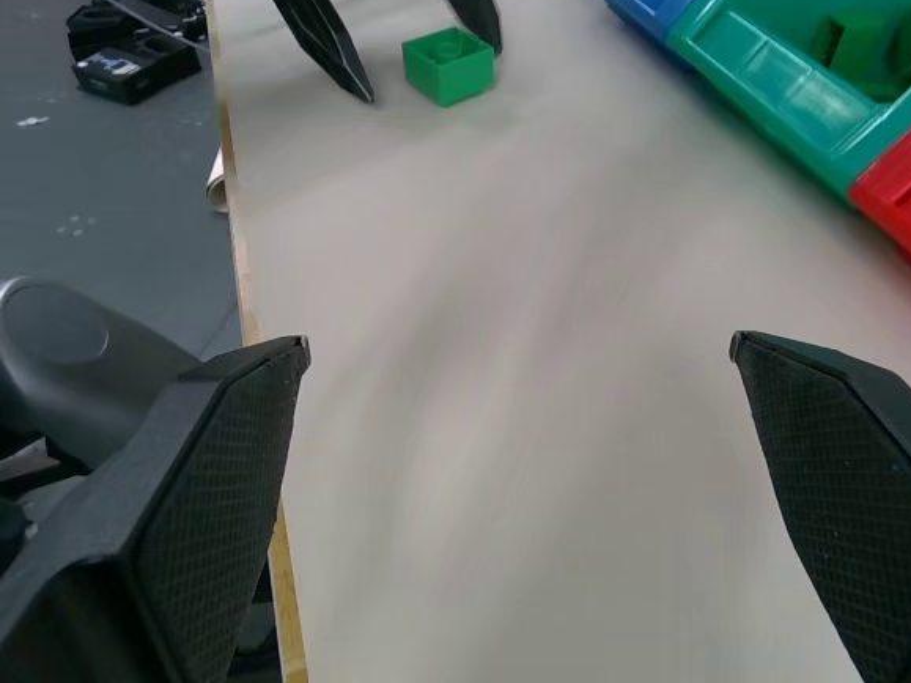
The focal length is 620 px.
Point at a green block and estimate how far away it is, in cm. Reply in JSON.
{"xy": [449, 65], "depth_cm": 27.0}
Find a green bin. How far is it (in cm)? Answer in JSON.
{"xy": [749, 30], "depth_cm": 24.7}
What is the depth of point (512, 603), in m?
0.141
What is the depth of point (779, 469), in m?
0.088
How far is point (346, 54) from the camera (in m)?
0.273
